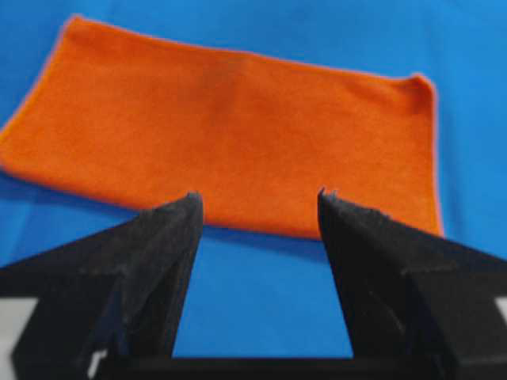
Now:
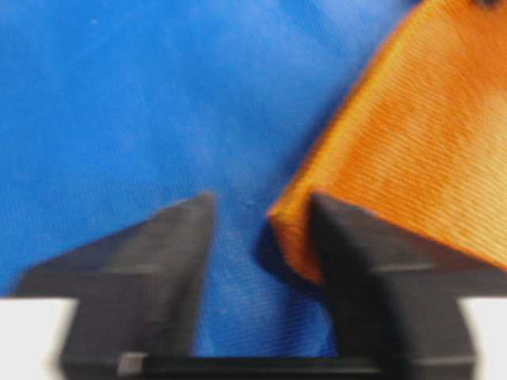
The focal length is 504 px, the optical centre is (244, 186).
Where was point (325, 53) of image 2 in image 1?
[10, 93]
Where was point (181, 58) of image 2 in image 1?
out of view
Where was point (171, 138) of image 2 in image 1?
out of view
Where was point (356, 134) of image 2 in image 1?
[25, 121]
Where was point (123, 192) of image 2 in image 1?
out of view
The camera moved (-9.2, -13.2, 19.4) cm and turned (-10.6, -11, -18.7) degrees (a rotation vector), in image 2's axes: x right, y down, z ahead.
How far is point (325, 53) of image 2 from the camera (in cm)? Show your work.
Same point in image 1: (10, 93)
Lens distortion: small
With the camera's turn undone = (10, 93) rotated by (10.6, 11, 18.7) degrees = (163, -54)
Shift in x = 163 − 325 = -162 px
Pixels from centre = 163 − 244 = -81 px
Depth = (focal length × move right − pixels from centre × move ahead) ÷ shift = (504 × (-9.2) − (-81) × 19.4) ÷ (-162) = (-4636.8 − (-1571.4)) ÷ (-162) = -3065.4 ÷ (-162) = 18.9 cm
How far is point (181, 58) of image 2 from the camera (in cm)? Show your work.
Same point in image 1: out of view, so can't triangulate
Depth ≈ 18.6 cm
